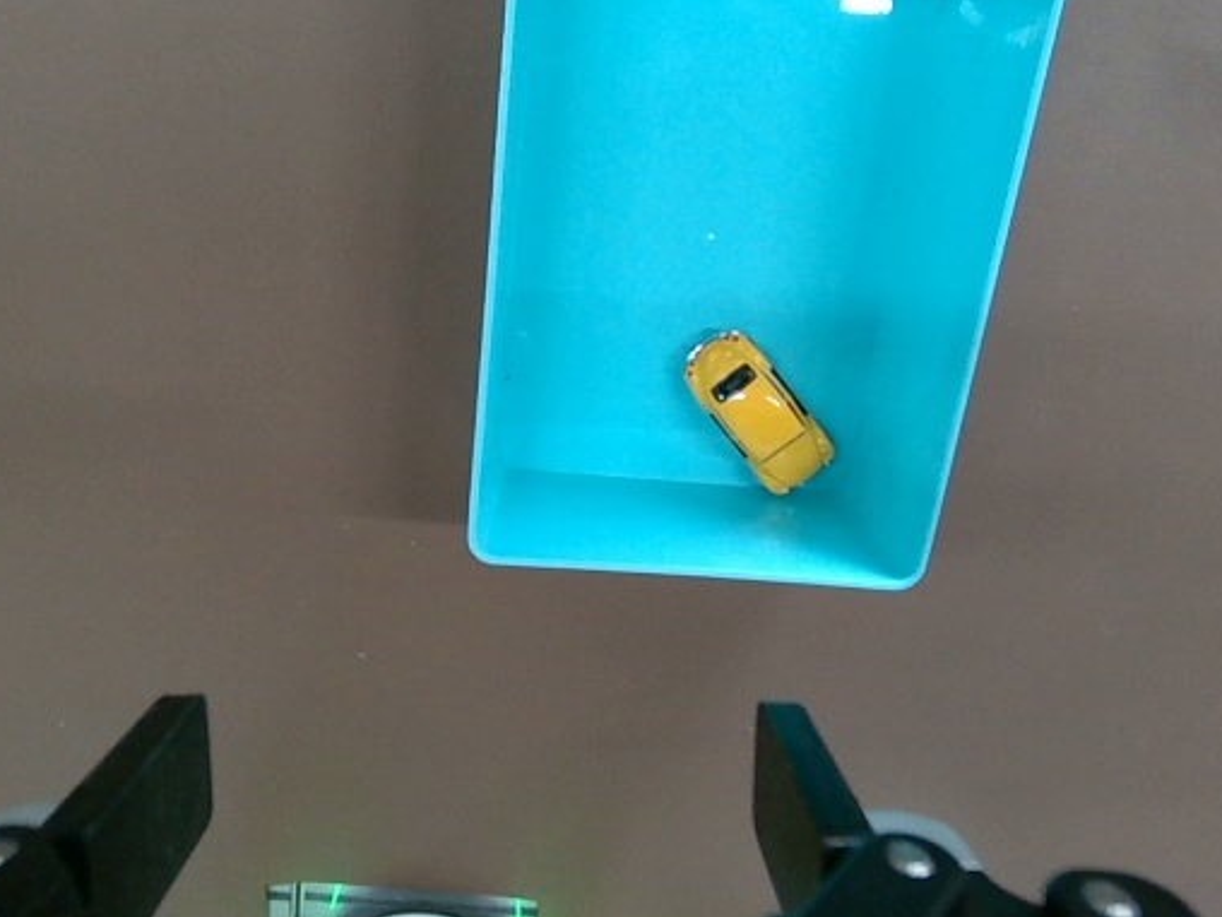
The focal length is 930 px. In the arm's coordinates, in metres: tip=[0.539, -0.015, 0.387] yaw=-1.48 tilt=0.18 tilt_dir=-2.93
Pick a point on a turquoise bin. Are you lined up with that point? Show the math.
Turquoise bin: at (768, 104)
Where the gripper would land: (511, 293)
Error right in the picture: about 0.143 m
Error up in the picture: about 0.103 m
Picture right, in the arm's axes = (cos(yaw), sin(yaw)) = (cos(-1.48), sin(-1.48)) = (0.091, -0.996)
Picture up, in the arm's axes = (-sin(yaw), cos(yaw)) = (0.996, 0.091)
Move = error right * picture right + error up * picture up = 0.143 * (0.091, -0.996) + 0.103 * (0.996, 0.091) = (0.116, -0.133) m
Goal = tip + move = (0.539, -0.015) + (0.116, -0.133) = (0.655, -0.148) m
Length of the move = sqrt(0.116^2 + (-0.133)^2) = 0.176 m
Lined up (within 0.02 m)? 0.176 >= 0.02, so no
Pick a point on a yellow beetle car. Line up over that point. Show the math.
Yellow beetle car: at (742, 391)
Where the gripper would land: (511, 293)
Error right in the picture: about 0.130 m
Error up in the picture: about -0.052 m
Picture right, in the arm's axes = (cos(yaw), sin(yaw)) = (cos(-1.48), sin(-1.48)) = (0.091, -0.996)
Picture up, in the arm's axes = (-sin(yaw), cos(yaw)) = (0.996, 0.091)
Move = error right * picture right + error up * picture up = 0.130 * (0.091, -0.996) + (-0.052) * (0.996, 0.091) = (-0.040, -0.134) m
Goal = tip + move = (0.539, -0.015) + (-0.040, -0.134) = (0.499, -0.149) m
Length of the move = sqrt((-0.040)^2 + (-0.134)^2) = 0.140 m
Already lined up (within 0.02 m)? 0.140 >= 0.02, so no
